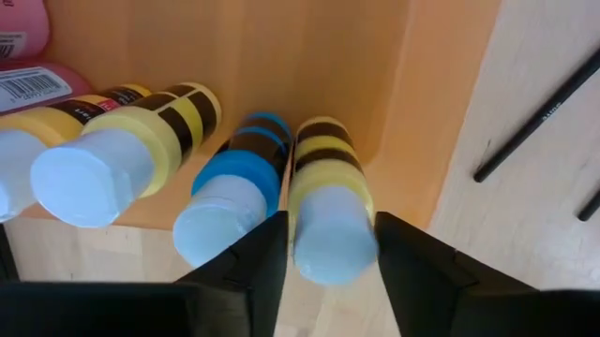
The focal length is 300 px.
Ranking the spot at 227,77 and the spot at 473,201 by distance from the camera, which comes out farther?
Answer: the spot at 473,201
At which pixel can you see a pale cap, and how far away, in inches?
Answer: 328,216, 4 in
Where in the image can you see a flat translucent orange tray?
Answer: 281,56
